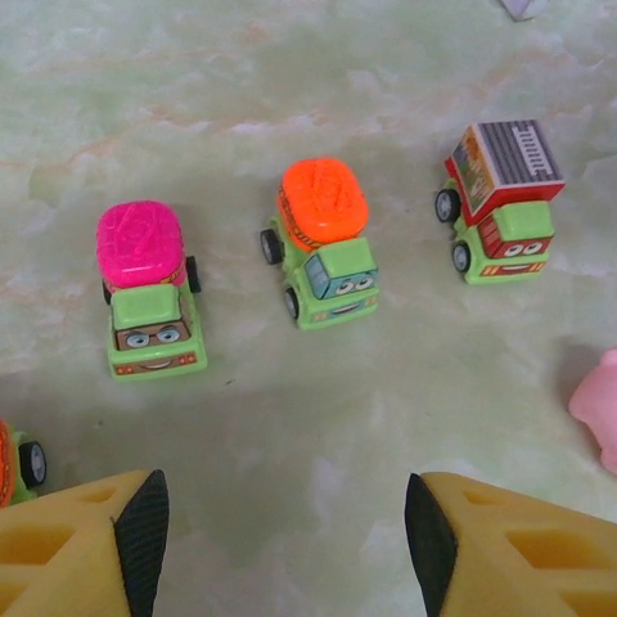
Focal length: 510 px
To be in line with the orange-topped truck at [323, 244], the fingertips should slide 1.0cm to the right.
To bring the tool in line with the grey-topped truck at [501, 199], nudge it right.
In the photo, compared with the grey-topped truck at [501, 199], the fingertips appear lower.
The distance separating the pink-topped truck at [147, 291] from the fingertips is 7.3cm.
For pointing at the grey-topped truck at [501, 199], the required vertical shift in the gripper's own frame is up.
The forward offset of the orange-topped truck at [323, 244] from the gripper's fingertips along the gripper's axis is 8.1cm.
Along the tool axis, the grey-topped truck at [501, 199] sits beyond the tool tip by 9.8cm.
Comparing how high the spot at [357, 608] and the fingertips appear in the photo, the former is lower.
